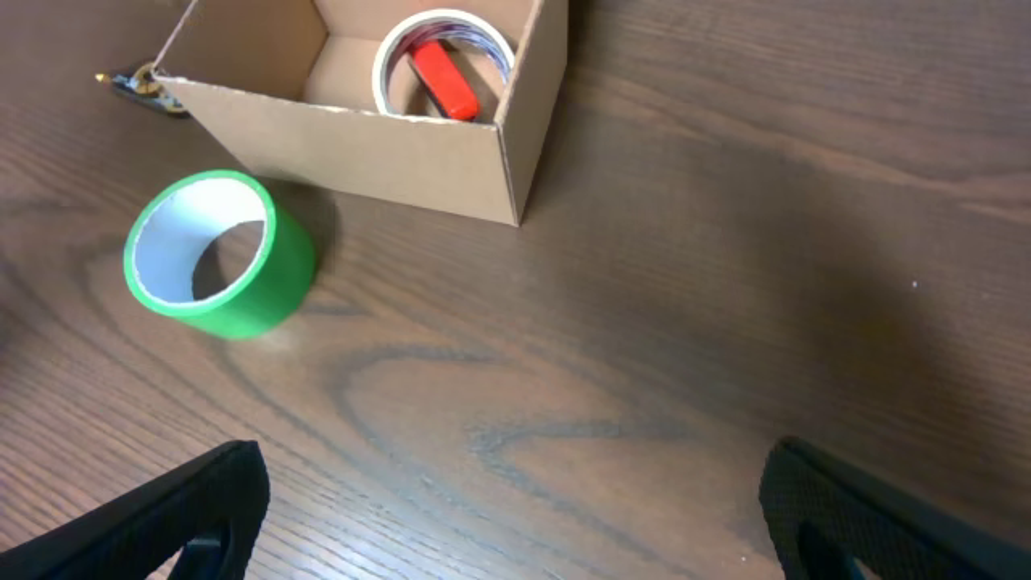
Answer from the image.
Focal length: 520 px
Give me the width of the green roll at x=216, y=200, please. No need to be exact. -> Approximately 0.10 m
